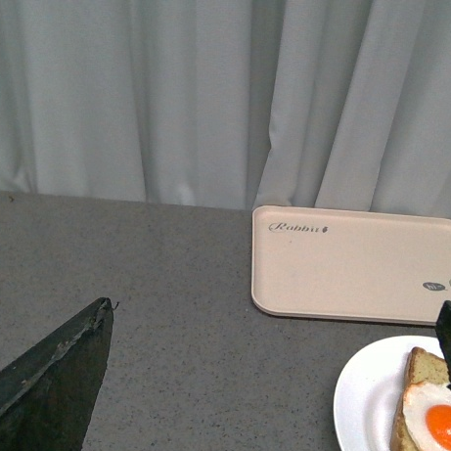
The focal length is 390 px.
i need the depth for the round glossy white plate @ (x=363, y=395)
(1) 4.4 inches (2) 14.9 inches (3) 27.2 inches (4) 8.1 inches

(2)

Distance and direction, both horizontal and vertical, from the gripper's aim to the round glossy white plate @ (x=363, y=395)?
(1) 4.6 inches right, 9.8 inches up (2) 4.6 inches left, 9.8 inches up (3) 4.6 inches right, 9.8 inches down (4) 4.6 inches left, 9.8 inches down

(3)

